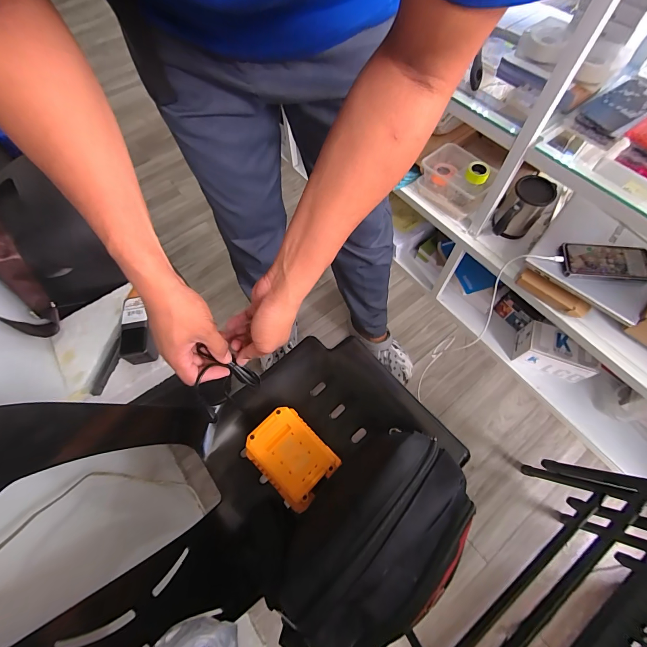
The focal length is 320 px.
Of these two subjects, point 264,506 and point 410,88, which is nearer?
point 410,88

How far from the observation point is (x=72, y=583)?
39.6 cm

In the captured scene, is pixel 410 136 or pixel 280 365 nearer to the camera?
pixel 410 136

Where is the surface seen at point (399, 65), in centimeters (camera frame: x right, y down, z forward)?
(6.3, -21.4, 26.7)

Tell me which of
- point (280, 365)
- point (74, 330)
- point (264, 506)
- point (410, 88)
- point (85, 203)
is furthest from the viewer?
point (74, 330)

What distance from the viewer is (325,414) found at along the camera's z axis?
0.550 metres

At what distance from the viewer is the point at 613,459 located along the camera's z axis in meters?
0.820

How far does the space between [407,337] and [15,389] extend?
918 millimetres

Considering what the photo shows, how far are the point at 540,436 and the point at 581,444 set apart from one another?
0.343 feet

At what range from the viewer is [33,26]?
252mm

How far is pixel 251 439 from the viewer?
17.23 inches

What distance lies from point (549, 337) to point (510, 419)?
0.813 ft

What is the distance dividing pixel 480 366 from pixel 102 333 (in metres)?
0.987

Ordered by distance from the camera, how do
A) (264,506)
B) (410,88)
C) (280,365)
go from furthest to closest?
1. (280,365)
2. (264,506)
3. (410,88)

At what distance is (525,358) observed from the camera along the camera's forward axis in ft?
2.948

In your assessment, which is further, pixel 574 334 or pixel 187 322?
pixel 574 334

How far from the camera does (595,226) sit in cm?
70.2

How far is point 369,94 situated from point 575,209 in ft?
2.157

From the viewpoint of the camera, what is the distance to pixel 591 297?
2.044ft

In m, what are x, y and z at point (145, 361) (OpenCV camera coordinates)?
(-0.349, 0.074, 0.633)

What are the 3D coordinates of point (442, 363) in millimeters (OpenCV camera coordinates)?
(362, 121, 984)

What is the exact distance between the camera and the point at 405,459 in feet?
0.980

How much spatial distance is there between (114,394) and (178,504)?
12.44 inches
